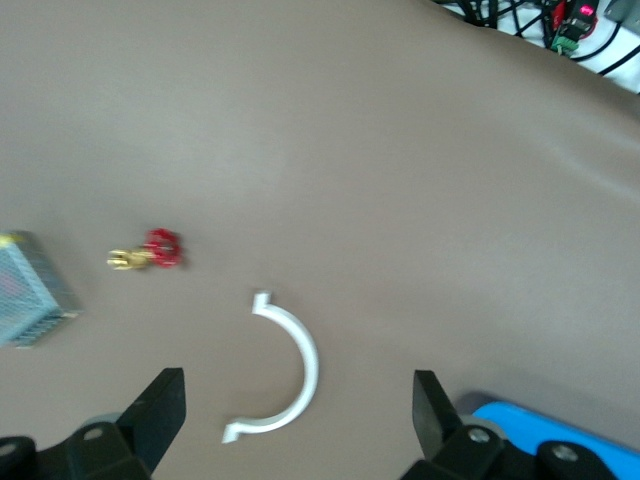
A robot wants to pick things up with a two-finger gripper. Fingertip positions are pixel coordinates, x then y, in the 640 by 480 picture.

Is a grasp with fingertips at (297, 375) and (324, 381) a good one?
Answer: Yes

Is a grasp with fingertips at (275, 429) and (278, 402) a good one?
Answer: Yes

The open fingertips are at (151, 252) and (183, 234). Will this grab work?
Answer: Yes

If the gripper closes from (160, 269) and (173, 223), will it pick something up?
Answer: Yes

